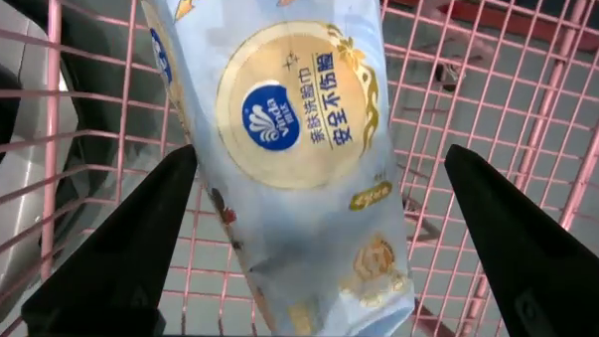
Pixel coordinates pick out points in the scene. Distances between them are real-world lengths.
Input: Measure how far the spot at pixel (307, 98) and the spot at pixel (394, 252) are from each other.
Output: 7.8 centimeters
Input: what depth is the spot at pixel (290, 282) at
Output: 12.8 centimeters
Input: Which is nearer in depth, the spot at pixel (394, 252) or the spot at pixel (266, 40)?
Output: The spot at pixel (266, 40)
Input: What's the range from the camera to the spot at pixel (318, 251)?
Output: 12.7 centimeters
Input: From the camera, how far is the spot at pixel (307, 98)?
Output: 11.3 centimeters
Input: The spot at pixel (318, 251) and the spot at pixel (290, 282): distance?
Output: 1.7 centimeters
